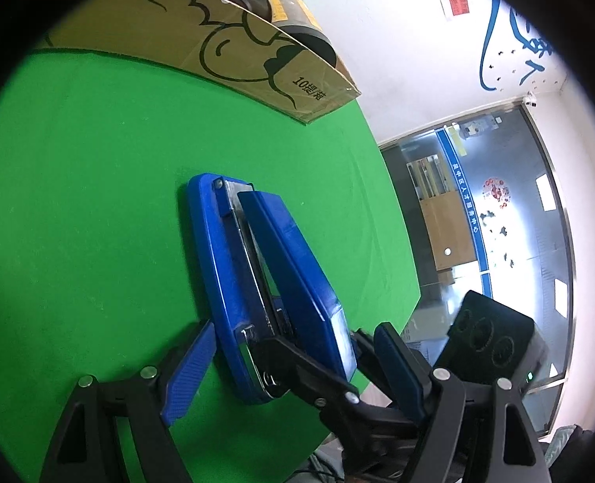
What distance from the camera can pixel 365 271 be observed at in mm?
305

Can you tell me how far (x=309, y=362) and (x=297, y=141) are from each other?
0.228m

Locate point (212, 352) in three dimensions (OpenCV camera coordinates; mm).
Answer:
(-42, 54, 104)

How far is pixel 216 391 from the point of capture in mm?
111

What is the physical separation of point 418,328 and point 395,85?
2.208 metres

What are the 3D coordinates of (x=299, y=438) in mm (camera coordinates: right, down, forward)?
(2, 154, 143)

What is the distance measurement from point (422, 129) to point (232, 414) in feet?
8.198

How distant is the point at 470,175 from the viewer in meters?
1.739

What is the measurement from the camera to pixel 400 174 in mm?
2198

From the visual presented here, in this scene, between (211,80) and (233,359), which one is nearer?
(233,359)

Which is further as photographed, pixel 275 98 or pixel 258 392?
pixel 275 98

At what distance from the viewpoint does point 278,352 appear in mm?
104

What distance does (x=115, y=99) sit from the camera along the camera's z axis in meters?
0.098

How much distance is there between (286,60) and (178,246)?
6.85 inches

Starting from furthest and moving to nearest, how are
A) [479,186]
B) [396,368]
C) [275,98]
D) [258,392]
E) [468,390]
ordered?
[479,186] > [275,98] > [258,392] > [396,368] > [468,390]

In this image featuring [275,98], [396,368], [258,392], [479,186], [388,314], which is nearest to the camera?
[396,368]

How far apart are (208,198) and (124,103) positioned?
8.9cm

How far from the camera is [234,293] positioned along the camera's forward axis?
121 millimetres

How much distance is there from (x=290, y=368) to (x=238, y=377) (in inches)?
1.25

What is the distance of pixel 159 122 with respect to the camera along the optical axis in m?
0.123

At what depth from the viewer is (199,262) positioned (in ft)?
0.398

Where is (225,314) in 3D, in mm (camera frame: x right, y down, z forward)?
(-36, 36, 113)

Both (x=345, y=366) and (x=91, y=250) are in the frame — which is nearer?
(x=91, y=250)
